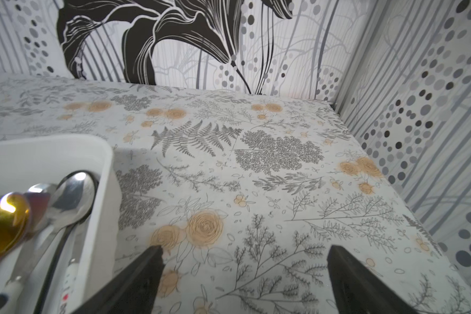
Question: What's the left-right, up-down, front-back correction to get the jaws on the storage box near 107,164? (Unit: millimetres) Use signs: + is right and down and forward.
Answer: [-126, -6, +78]

Question: Lateral shift needed to align the end effector with the spoons near 71,195? (Unit: millimetres) Use signs: + is right.
Answer: -183

Question: Please report the distance between the lens and the spoons near 71,195. (Unit: millimetres)
Answer: 187

